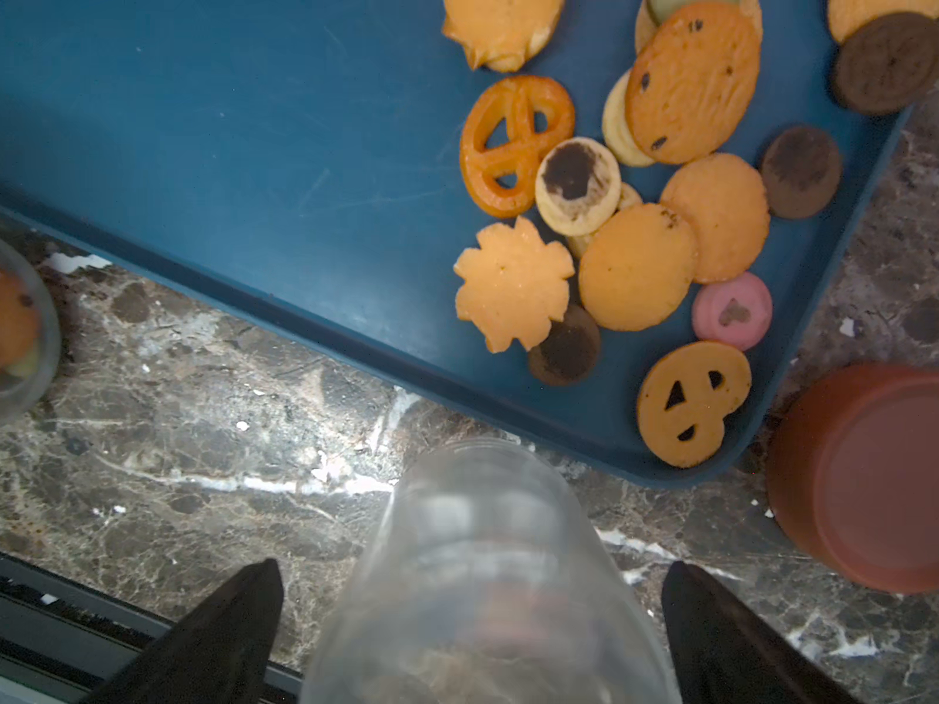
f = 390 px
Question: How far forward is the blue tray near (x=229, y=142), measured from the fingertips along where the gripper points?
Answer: 11.3 cm

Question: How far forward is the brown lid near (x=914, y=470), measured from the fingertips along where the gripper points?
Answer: 5.5 cm

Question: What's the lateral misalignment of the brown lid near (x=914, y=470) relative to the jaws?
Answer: right: 16.8 cm

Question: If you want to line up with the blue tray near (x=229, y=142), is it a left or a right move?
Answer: left

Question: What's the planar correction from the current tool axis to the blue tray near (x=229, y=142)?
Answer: left: 9.7 cm, up: 9.1 cm

